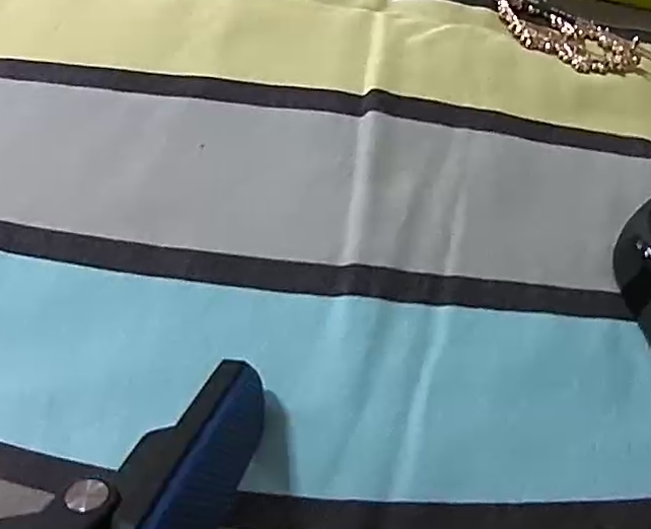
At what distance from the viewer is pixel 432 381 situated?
0.129 m

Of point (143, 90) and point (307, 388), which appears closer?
point (307, 388)

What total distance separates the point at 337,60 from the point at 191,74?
0.042 meters

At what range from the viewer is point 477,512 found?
4.59 inches

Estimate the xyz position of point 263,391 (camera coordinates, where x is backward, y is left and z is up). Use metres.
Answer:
(-0.125, 0.013, -0.026)

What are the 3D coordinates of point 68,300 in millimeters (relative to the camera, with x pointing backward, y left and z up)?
(-135, 60, -9)

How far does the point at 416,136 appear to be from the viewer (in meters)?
0.159

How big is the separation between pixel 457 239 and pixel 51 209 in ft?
0.331

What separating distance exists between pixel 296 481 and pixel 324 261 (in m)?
0.050

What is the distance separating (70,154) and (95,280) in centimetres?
3.7

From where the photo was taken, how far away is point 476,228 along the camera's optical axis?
0.147m

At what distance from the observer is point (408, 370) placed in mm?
131

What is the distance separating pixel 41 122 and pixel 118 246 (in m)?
0.048

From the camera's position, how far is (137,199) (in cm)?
14.8

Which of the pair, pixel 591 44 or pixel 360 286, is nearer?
pixel 360 286

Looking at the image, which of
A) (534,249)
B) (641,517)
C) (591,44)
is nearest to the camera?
(641,517)

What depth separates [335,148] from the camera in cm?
15.6

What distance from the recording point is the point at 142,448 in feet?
0.314

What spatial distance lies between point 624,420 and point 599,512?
23mm

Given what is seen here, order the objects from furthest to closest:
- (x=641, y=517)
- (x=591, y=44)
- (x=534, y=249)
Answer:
(x=591, y=44) → (x=534, y=249) → (x=641, y=517)

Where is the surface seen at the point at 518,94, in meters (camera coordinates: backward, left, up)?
(-0.168, -0.055, 0.049)

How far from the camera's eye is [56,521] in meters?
0.078

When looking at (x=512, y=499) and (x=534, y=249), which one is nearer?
(x=512, y=499)
